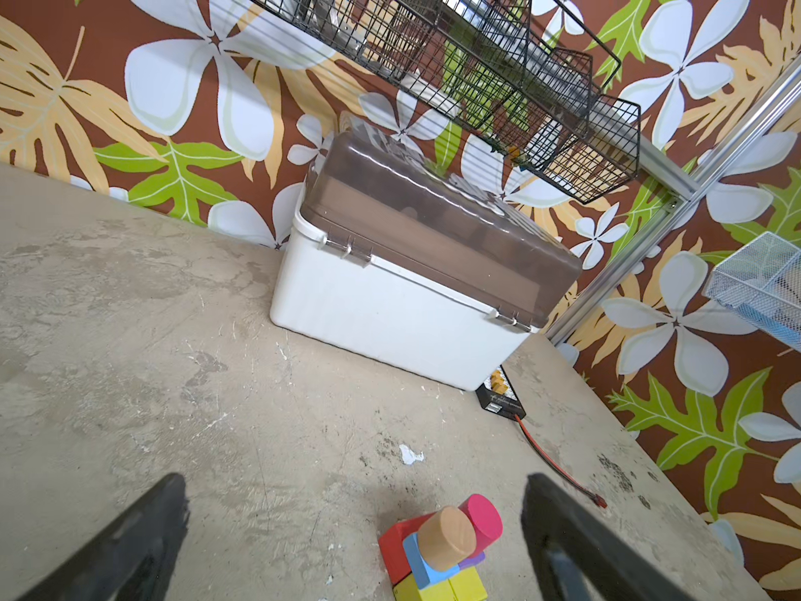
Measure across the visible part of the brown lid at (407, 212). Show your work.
Actual size ≈ 30.8 cm
Edges: (323, 164), (559, 300)
Size in pixels = sqrt((559 - 323)^2 + (300 - 164)^2) = 272 px
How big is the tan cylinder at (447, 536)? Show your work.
Actual size ≈ 4.0 cm
Edges: (421, 556), (470, 521)
Size in pixels = sqrt((470 - 421)^2 + (556 - 521)^2) = 60 px
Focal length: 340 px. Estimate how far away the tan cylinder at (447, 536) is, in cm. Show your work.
Depth = focal length * actual size / size in pixels = 340 * 4.0 / 60 = 22.7 cm
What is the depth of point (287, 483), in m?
0.281
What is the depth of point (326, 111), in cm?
48.9
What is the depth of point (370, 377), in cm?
42.6
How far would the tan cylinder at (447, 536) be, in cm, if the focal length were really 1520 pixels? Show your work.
Depth = focal length * actual size / size in pixels = 1520 * 4.0 / 60 = 101.3 cm
